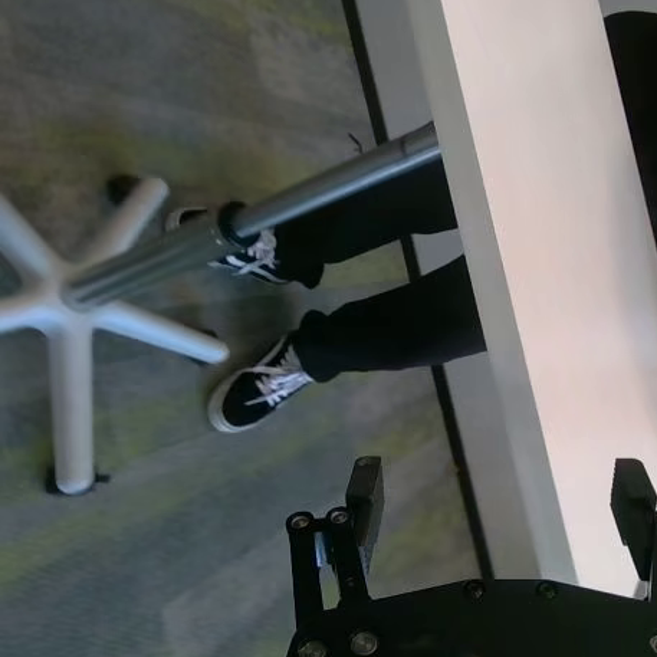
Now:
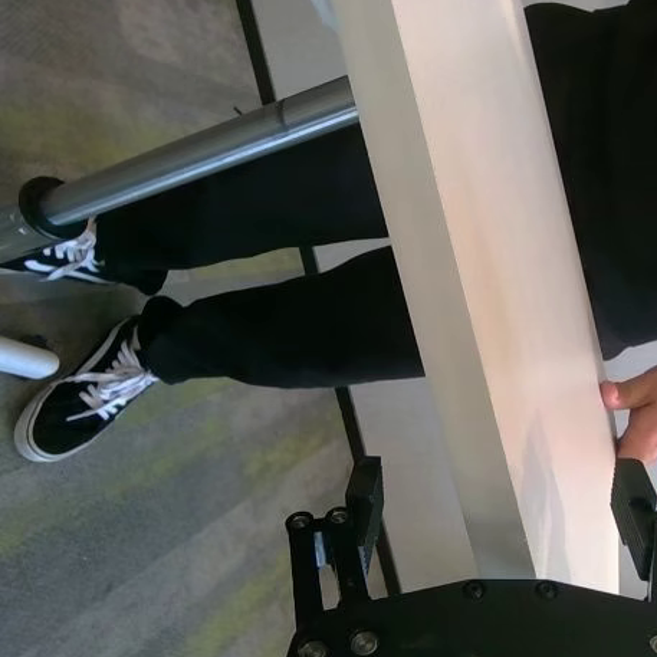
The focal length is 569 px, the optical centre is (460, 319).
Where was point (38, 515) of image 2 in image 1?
[193, 482]
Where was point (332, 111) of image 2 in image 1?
[432, 144]
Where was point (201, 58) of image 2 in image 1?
[322, 93]
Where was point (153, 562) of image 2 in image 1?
[279, 532]
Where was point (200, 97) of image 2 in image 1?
[320, 127]
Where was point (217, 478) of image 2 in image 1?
[332, 464]
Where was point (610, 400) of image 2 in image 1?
out of view
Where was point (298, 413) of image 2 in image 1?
[402, 410]
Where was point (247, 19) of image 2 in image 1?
[360, 55]
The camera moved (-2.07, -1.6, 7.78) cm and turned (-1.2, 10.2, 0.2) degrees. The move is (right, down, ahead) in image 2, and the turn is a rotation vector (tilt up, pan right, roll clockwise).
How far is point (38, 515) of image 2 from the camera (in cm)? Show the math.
Same point in image 1: (193, 482)
Lens distortion: small
Without the rotation = (193, 482) rotated by (1.2, -10.2, -0.2) degrees = (59, 487)
Disparity in y = 487 - 515 = -28 px
Pixels from centre = 487 - 319 = 168 px
Depth = (focal length * move down - pixels from centre * move ahead) / disparity = (569 * (-1.6) - 168 * 7.78) / (-28) = (-910.4 - 1307.04) / (-28) = -2217.44 / (-28) = 79.2 cm
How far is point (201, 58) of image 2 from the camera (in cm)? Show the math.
Same point in image 1: (322, 93)
Lens distortion: small
Without the rotation = (322, 93) rotated by (1.2, -10.2, -0.2) degrees = (206, 65)
Disparity in y = 65 - 58 = 7 px, too small to triangulate
Depth by eye ~ 127.2 cm
